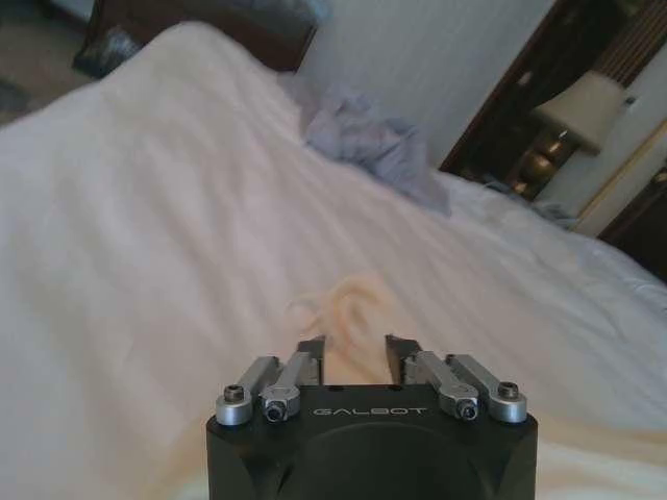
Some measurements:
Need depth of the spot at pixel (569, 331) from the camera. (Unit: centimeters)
68 centimetres.

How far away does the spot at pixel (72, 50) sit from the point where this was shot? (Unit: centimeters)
233 centimetres.

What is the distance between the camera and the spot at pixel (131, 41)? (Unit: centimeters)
237 centimetres.

